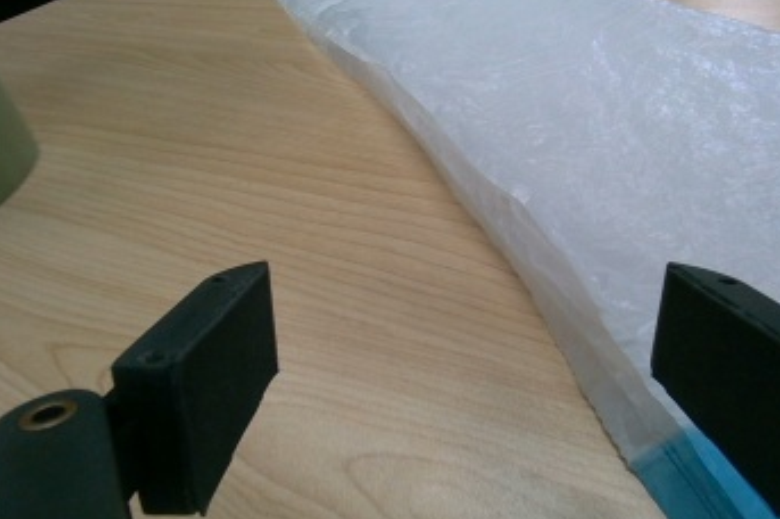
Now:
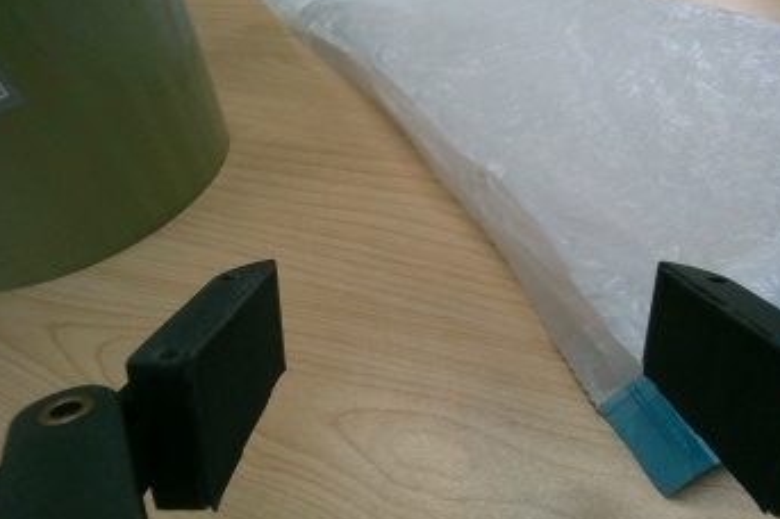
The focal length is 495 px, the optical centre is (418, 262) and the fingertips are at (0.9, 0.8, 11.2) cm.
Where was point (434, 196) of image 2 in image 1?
[453, 219]
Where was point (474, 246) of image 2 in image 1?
[495, 277]
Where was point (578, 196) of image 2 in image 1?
[607, 226]
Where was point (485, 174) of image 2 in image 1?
[509, 199]
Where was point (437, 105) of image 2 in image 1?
[458, 122]
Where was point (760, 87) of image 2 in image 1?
out of view
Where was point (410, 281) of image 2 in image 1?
[427, 312]
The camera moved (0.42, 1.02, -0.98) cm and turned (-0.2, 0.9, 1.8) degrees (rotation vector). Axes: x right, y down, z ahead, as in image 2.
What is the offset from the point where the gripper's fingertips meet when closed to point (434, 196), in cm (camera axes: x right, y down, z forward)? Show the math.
Same point in image 1: (453, 219)
Lens distortion: small
Without the rotation = (453, 219) rotated by (0.2, -0.9, -1.8) degrees = (444, 216)
Disparity in y = 216 − 196 = 20 px
Pixels from centre = 216 − 262 = -46 px
Depth = (focal length × move down − pixels from centre × move ahead) / disparity = (495 × 1.02 − (-46) × (-0.98)) / 20 = (504.9 − 45.08) / 20 = 459.82 / 20 = 23.0 cm
Right of the camera = (x − centre x) × depth / focal length = (434 − 418) × 23.0 / 495 = 0.7 cm
Down from the camera = (y − centre y) × depth / focal length = (196 − 262) × 23.0 / 495 = -3.1 cm
Offset = (right, down, depth) − fingertips = (0.7, -3.1, 23.0) − (0.9, 0.8, 11.2) = (-0.2, -3.9, 11.8) cm
Between the fingers? no
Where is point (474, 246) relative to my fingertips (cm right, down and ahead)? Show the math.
Same point in image 1: (495, 277)
Lens distortion: small
Without the rotation = (495, 277) rotated by (0.2, -0.9, -1.8) degrees = (487, 273)
Disparity in y = 273 − 246 = 27 px
Pixels from centre = 273 − 262 = 11 px
Depth = (focal length × move down − pixels from centre × move ahead) / disparity = (495 × 1.02 − 11 × (-0.98)) / 27 = (504.9 − (-10.78)) / 27 = 515.68 / 27 = 19.1 cm
Right of the camera = (x − centre x) × depth / focal length = (474 − 418) × 19.1 / 495 = 2.2 cm
Down from the camera = (y − centre y) × depth / focal length = (246 − 262) × 19.1 / 495 = -0.6 cm
Offset = (right, down, depth) − fingertips = (2.2, -0.6, 19.1) − (0.9, 0.8, 11.2) = (1.3, -1.4, 7.9) cm
Between the fingers? no
